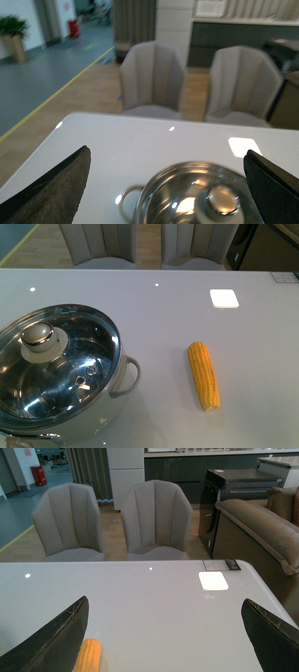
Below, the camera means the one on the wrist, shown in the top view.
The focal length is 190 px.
[request] How far does the arm still need to advance before the fingertips are even with the pot at pixel column 154, row 201 in m?
[reply] The gripper's remaining advance to be level with the pot at pixel column 154, row 201 is 0.141 m.
